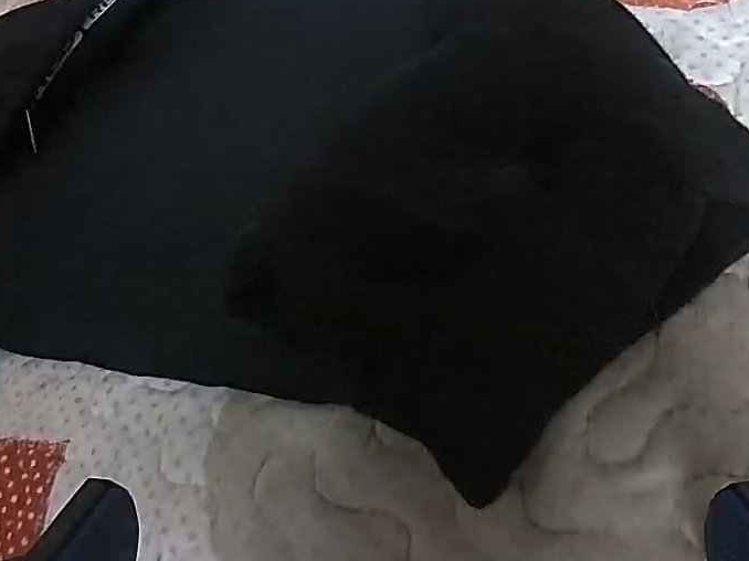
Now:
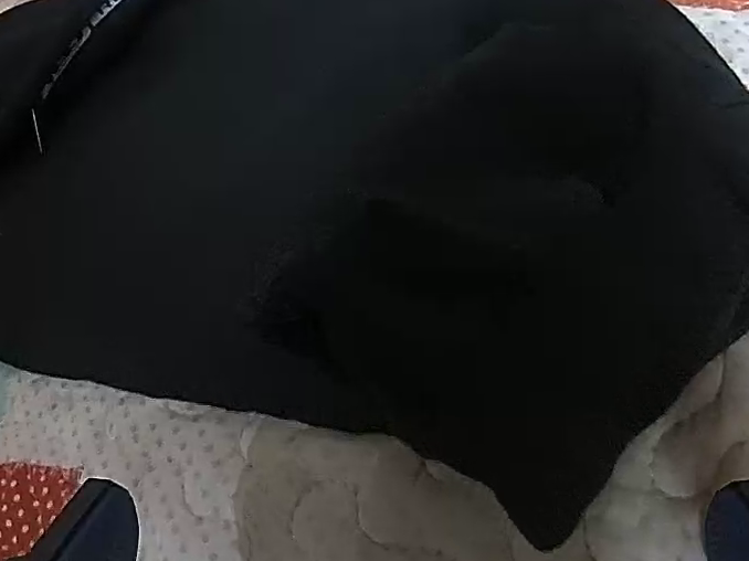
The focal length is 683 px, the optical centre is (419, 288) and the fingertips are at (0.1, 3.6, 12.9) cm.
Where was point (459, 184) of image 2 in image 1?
[413, 175]
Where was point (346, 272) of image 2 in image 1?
[308, 256]
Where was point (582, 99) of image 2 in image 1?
[531, 96]
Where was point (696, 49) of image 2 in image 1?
[641, 45]
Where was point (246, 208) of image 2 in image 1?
[224, 200]
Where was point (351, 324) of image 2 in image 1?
[312, 303]
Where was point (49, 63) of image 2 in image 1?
[43, 66]
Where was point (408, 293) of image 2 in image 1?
[363, 274]
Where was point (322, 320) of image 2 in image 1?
[286, 301]
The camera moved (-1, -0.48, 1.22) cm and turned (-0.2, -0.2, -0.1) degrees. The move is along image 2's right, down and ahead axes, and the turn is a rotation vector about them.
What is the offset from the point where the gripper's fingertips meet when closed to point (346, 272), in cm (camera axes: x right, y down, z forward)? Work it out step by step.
Match in image 1: (308, 256)
Lens distortion: small
With the camera's turn undone = (308, 256) rotated by (0.2, 0.2, 0.1) degrees = (310, 253)
Disparity in x = 310 - 346 = -36 px
Pixels from centre = 310 - 419 = -109 px
Depth = (focal length * move right - pixels from centre * move ahead) / disparity = (683 * (-1) - (-109) * 1.22) / (-36) = (-683 - (-132.98)) / (-36) = -550.02 / (-36) = 15.3 cm
Right of the camera = (x - centre x) * depth / focal length = (346 - 419) * 15.3 / 683 = -1.6 cm
Down from the camera = (y - centre y) * depth / focal length = (272 - 288) * 15.3 / 683 = -0.4 cm
From the fingertips = (right, down, depth) - fingertips = (-1.6, -0.4, 15.3) - (0.1, 3.6, 12.9) = (-1.7, -4.0, 2.4) cm
Between the fingers? no
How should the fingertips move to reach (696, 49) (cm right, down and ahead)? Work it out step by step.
Match in image 1: (641, 45)
Lens distortion: too large to triangulate
Estimated depth ≈ 15.5 cm
Right of the camera ≈ 7.0 cm
Down from the camera ≈ -6.1 cm
From the fingertips = (right, down, depth) - fingertips = (7.0, -6.1, 15.5) - (0.1, 3.6, 12.9) = (6.9, -9.7, 2.6) cm
Between the fingers? no
